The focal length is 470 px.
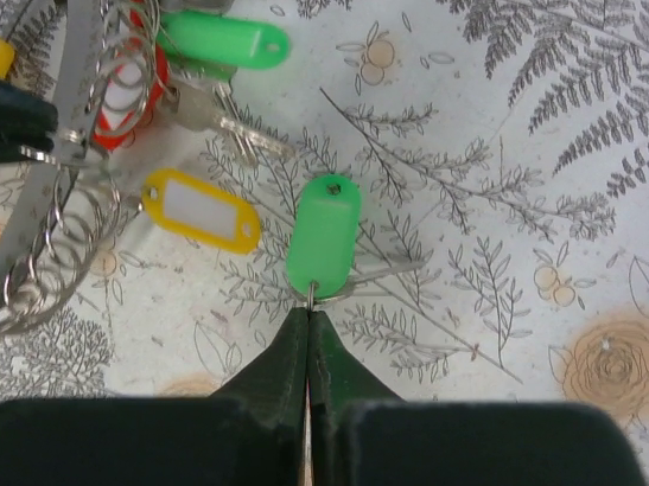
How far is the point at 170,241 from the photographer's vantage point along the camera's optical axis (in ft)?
0.598

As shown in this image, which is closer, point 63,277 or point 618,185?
point 63,277

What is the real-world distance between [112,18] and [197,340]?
0.118 metres

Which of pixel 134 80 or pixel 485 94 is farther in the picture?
pixel 485 94

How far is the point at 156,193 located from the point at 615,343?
181 millimetres

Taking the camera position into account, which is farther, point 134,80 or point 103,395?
point 103,395

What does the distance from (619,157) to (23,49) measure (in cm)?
22.8

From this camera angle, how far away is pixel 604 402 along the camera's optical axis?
0.185 m

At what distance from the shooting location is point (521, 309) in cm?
18.2

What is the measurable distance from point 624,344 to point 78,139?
203 mm

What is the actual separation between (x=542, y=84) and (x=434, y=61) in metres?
0.040

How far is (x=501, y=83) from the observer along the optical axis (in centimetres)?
17.3

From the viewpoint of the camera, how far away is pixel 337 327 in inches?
7.26

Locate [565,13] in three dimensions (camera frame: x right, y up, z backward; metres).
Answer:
(0.086, 0.082, -0.170)

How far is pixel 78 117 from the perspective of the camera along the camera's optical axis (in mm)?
117

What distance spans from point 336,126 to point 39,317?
11.7 cm

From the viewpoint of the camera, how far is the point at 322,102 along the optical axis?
0.175 m

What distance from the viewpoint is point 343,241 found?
0.158 metres

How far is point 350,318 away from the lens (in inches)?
7.24

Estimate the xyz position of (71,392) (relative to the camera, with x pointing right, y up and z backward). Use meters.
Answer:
(-0.107, -0.064, -0.190)

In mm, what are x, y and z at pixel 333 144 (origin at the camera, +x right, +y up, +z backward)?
(3, 37, -177)
